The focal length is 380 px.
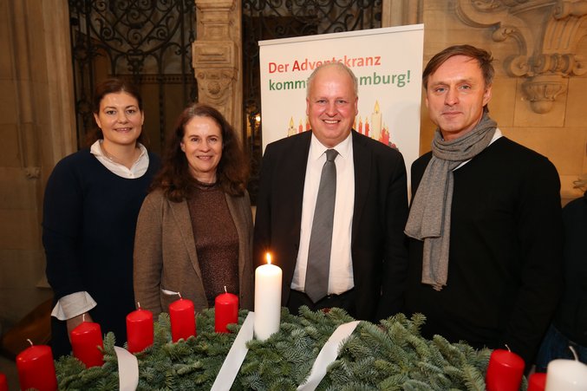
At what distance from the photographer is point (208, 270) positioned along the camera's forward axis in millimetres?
1628

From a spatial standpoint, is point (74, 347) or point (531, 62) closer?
point (74, 347)

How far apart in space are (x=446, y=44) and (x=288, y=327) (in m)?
2.93

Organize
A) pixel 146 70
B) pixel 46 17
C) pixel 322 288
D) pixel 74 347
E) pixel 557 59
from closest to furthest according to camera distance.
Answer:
1. pixel 74 347
2. pixel 322 288
3. pixel 557 59
4. pixel 46 17
5. pixel 146 70

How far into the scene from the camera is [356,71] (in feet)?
8.19

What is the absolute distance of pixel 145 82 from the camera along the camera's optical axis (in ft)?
19.9

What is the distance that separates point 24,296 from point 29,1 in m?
2.82

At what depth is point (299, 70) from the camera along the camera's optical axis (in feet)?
8.54

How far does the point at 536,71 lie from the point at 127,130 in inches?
118

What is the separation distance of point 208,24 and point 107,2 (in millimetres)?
1266

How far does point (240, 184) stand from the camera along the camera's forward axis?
1.78 m

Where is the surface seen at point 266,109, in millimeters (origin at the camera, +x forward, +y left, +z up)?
(2721, 194, 619)

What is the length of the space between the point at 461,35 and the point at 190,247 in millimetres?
2760

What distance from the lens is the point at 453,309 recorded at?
4.61 ft

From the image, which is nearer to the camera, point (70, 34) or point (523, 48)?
point (523, 48)

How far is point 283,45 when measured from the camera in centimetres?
262

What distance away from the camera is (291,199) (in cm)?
170

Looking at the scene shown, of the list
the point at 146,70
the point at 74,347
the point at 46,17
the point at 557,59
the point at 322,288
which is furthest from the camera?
the point at 146,70

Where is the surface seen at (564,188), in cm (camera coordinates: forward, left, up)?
(312, -224, 6)

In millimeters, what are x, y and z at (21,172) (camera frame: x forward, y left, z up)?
(3588, 2588, 223)

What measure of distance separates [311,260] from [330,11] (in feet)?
8.95

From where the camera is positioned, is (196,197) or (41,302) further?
(41,302)

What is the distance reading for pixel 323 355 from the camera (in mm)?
797
